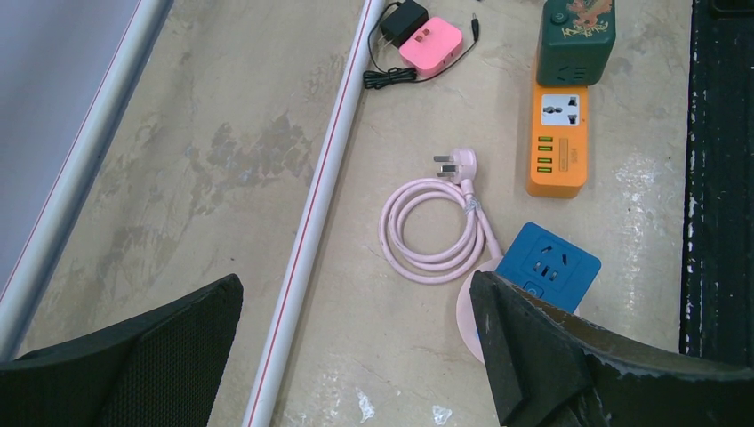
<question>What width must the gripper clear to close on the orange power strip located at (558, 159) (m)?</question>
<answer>0.049 m</answer>
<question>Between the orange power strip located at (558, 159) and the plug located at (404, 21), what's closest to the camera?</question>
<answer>the orange power strip</answer>
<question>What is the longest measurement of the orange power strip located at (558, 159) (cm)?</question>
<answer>10.8 cm</answer>
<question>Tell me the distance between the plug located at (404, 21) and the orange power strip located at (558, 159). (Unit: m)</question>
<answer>0.244 m</answer>
